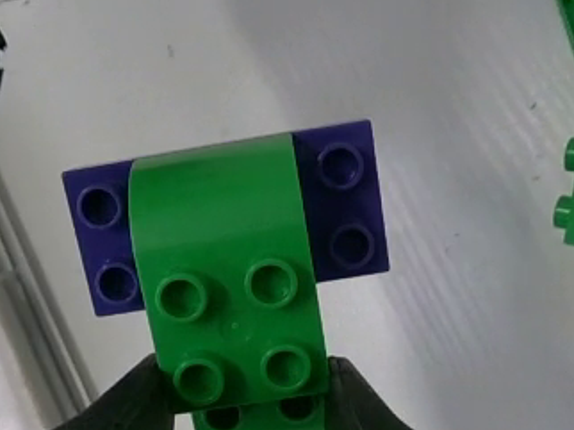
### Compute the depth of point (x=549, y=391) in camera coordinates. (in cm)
22.3 cm or so.

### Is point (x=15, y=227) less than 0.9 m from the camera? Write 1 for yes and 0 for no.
1

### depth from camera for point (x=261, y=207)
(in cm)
Approximately 12.5 cm.

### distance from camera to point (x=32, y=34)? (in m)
Roughly 0.356 m from the viewpoint.

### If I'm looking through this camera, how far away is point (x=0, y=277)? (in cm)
Around 39.1 cm.

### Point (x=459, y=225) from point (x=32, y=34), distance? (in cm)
Close to 23.9 cm.

